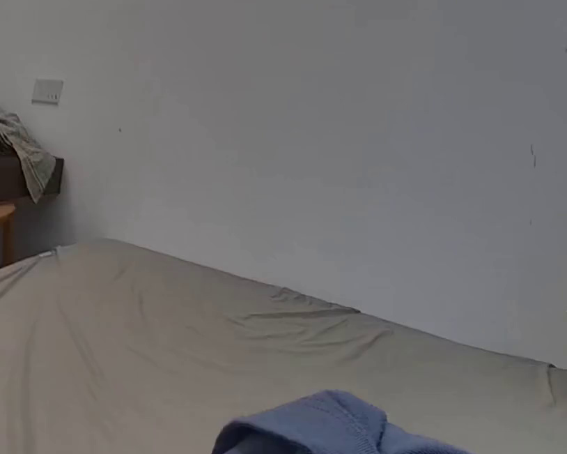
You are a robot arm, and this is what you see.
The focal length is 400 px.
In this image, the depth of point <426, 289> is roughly 46.2 inches.
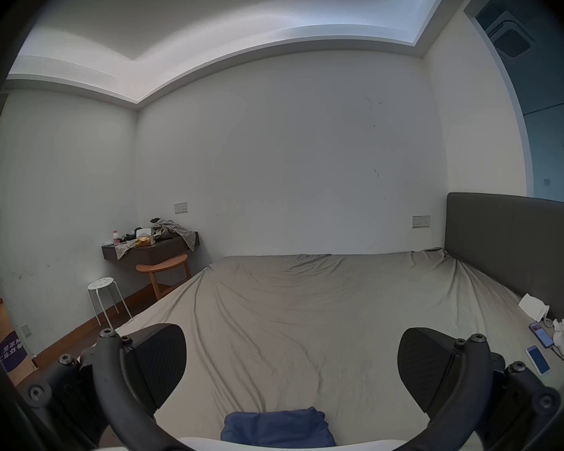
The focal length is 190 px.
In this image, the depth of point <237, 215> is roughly 63.9 inches.
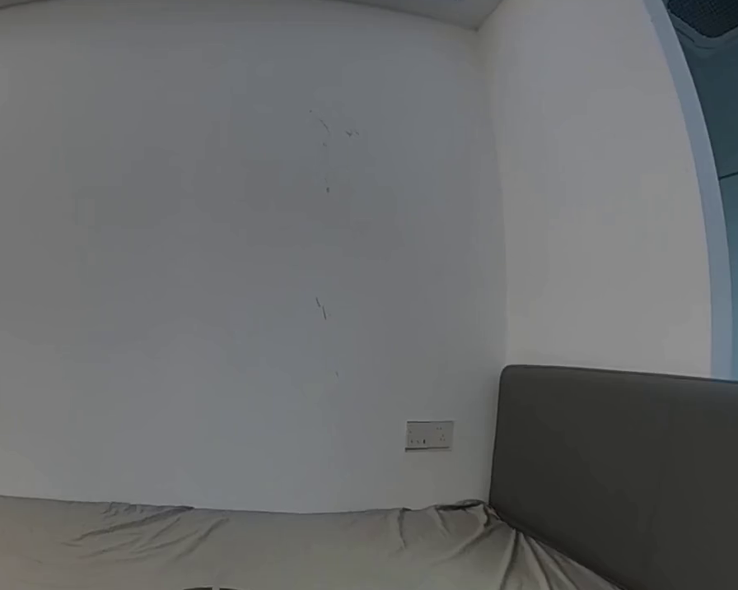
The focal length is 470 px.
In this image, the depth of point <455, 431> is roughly 62.0 inches.
